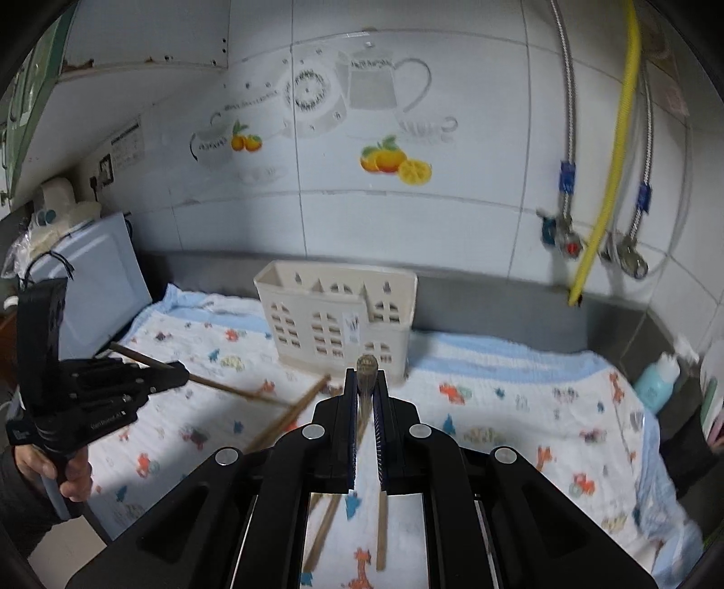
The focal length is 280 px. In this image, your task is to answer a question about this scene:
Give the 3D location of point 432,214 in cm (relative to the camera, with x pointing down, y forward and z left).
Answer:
(-13.3, 37.3, -10.2)

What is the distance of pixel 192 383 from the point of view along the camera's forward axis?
36.9cm

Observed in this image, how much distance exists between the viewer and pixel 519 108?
250mm

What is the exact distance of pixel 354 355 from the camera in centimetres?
34.8

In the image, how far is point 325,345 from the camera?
0.351 m

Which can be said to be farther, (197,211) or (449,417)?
(197,211)

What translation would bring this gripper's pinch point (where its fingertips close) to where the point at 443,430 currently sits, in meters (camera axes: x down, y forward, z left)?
(0.112, 0.179, -0.100)

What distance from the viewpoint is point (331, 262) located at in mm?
447

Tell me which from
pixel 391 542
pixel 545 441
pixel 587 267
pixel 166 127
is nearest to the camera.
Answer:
pixel 391 542

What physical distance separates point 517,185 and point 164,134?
65.0cm

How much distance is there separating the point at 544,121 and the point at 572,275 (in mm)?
240

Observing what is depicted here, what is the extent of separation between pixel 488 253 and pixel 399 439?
0.374 meters

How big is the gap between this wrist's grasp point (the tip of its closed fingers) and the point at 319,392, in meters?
0.255

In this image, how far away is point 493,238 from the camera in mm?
364

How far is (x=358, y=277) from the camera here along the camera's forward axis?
352 mm

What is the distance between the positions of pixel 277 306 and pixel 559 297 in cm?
41.5

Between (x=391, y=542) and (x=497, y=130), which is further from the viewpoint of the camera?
(x=497, y=130)

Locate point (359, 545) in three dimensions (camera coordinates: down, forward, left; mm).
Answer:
(230, 199, 1)

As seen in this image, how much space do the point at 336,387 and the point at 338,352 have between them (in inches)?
2.22

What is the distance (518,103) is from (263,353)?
529 millimetres

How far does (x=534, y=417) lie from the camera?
0.993 ft

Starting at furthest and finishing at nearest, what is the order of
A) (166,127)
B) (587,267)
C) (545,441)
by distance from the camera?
(166,127), (587,267), (545,441)

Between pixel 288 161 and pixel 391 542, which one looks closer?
pixel 391 542

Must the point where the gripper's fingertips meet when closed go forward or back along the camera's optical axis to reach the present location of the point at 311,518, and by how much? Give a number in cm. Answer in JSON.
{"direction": "forward", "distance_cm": 9.3}

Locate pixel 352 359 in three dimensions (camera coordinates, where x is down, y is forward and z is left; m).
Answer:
(0.066, 0.355, 0.012)

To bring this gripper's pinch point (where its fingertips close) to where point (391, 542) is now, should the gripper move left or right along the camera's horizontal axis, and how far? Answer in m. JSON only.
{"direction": "right", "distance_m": 0.028}

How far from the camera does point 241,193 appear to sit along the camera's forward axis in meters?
0.428
